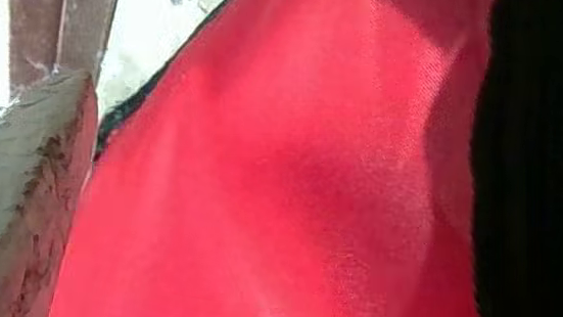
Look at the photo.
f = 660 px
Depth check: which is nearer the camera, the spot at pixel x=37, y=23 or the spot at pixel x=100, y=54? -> The spot at pixel x=37, y=23.
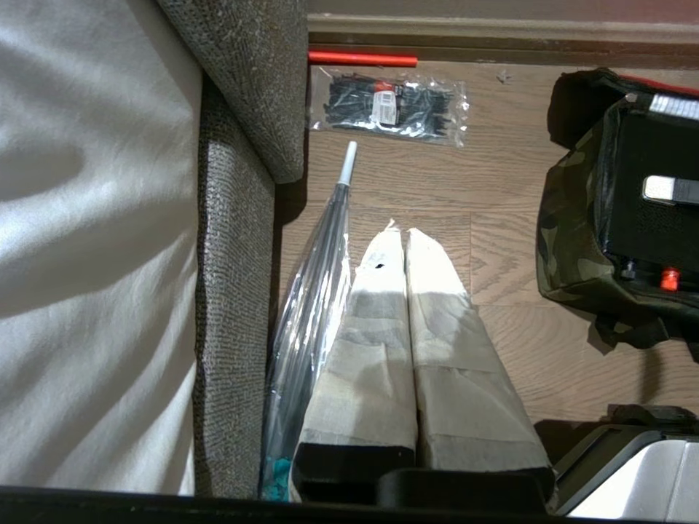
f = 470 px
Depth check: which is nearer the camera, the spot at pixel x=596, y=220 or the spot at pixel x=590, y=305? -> The spot at pixel x=596, y=220.
